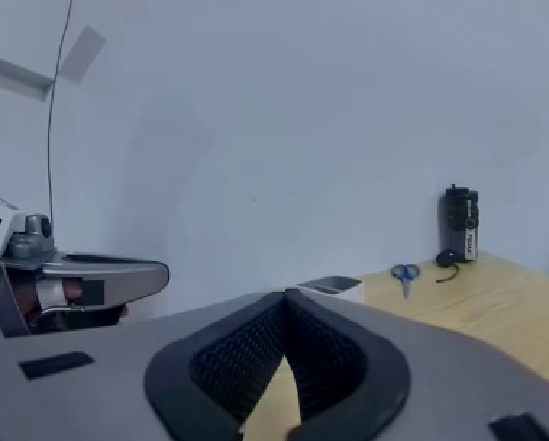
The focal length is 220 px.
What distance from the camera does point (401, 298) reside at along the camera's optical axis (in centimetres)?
41.7

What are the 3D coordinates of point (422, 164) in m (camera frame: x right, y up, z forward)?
(0.388, 0.135, 0.491)

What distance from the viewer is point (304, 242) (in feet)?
1.824

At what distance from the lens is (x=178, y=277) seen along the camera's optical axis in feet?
1.992

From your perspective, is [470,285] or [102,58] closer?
[470,285]

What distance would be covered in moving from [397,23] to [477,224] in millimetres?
596

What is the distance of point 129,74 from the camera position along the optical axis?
0.517 meters

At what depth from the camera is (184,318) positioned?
0.264 ft

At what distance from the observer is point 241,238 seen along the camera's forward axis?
569mm

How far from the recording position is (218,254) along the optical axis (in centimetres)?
58.3

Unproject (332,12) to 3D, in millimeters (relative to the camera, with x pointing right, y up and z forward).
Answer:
(159, 575, 433)

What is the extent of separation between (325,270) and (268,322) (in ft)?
1.622

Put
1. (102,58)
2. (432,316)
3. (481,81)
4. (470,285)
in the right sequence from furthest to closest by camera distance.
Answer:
1. (102,58)
2. (481,81)
3. (470,285)
4. (432,316)

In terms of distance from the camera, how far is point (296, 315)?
4.11 inches

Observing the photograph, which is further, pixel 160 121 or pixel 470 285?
pixel 160 121

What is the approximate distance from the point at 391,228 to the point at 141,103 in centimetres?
78.4

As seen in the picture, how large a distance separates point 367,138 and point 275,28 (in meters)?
0.397

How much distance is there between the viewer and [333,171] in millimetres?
518

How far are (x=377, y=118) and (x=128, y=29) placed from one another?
2.787ft

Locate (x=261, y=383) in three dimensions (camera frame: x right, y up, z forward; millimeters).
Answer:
(-6, -75, 92)

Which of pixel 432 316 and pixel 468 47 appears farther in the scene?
pixel 468 47

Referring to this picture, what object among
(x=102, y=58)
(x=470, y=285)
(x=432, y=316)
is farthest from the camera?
(x=102, y=58)

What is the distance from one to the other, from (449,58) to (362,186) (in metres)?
0.488
